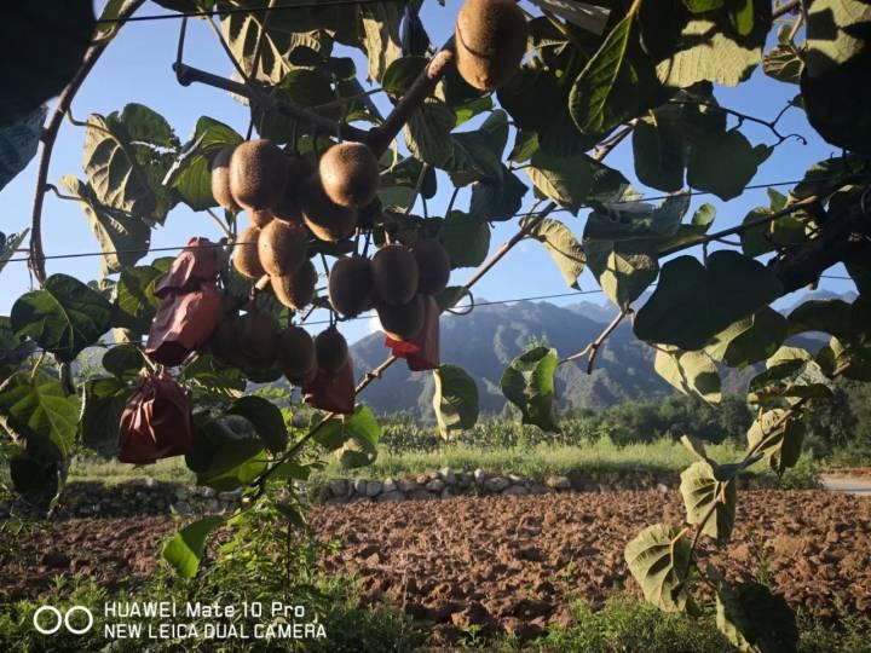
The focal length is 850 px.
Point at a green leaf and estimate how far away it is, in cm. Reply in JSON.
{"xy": [704, 299], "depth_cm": 84.9}
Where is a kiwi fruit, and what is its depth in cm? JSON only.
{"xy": [258, 174], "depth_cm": 69.6}
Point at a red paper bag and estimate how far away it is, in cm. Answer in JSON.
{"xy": [155, 422], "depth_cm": 76.5}
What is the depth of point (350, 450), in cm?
125.7
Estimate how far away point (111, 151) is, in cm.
102.6
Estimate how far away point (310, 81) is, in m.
0.78
